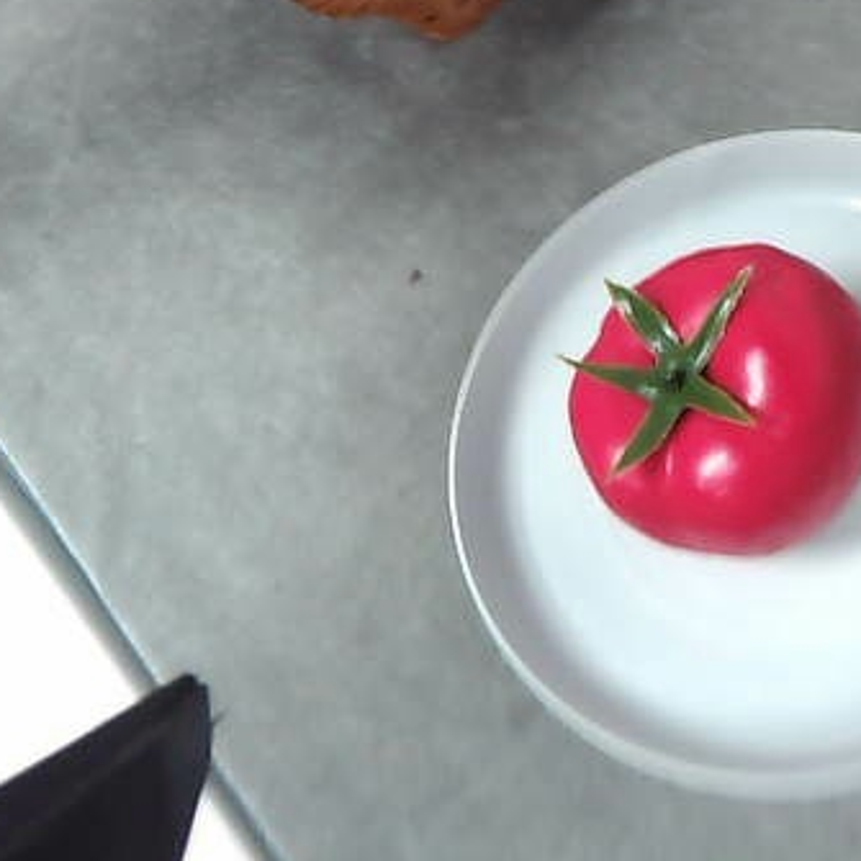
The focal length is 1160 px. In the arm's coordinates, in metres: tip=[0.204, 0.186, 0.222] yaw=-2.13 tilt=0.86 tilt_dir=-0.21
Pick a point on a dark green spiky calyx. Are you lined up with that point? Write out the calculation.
Dark green spiky calyx: at (672, 384)
Spot straight below the gripper: (849, 852)
Offset right in the image ≈ -0.026 m
Offset up in the image ≈ 0.107 m
Image right, in the arm's axes = (cos(yaw), sin(yaw)) = (cos(-2.13), sin(-2.13)) = (-0.531, -0.848)
Image up, in the arm's axes = (-sin(yaw), cos(yaw)) = (0.848, -0.531)
Move = offset right × image right + offset up × image up = -0.026 × (-0.531, -0.848) + 0.107 × (0.848, -0.531) = (0.105, -0.035) m
Target = tip + move = (0.204, 0.186) + (0.105, -0.035) = (0.309, 0.151) m
Length of the move = √(0.105² + (-0.035)²) = 0.111 m
Lined up (within 0.02 m)? 0.111 ≥ 0.02, so no
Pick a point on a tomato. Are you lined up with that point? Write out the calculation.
Tomato: at (728, 389)
Spot straight below the gripper: (849, 852)
Offset right in the image ≈ -0.012 m
Offset up in the image ≈ 0.104 m
Image right, in the arm's axes = (cos(yaw), sin(yaw)) = (cos(-2.13), sin(-2.13)) = (-0.531, -0.848)
Image up, in the arm's axes = (-sin(yaw), cos(yaw)) = (0.848, -0.531)
Move = offset right × image right + offset up × image up = -0.012 × (-0.531, -0.848) + 0.104 × (0.848, -0.531) = (0.095, -0.045) m
Target = tip + move = (0.204, 0.186) + (0.095, -0.045) = (0.299, 0.141) m
Length of the move = √(0.095² + (-0.045)²) = 0.105 m
Lined up (within 0.02 m)? 0.105 ≥ 0.02, so no
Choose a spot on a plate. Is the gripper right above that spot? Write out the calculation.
Plate: at (733, 677)
Spot straight below the gripper: (849, 852)
Offset right in the image ≈ -0.025 m
Offset up in the image ≈ 0.044 m
Image right, in the arm's axes = (cos(yaw), sin(yaw)) = (cos(-2.13), sin(-2.13)) = (-0.531, -0.848)
Image up, in the arm's axes = (-sin(yaw), cos(yaw)) = (0.848, -0.531)
Move = offset right × image right + offset up × image up = -0.025 × (-0.531, -0.848) + 0.044 × (0.848, -0.531) = (0.051, -0.002) m
Target = tip + move = (0.204, 0.186) + (0.051, -0.002) = (0.255, 0.184) m
Length of the move = √(0.051² + (-0.002)²) = 0.051 m
Lined up (within 0.02 m)? 0.051 ≥ 0.02, so no
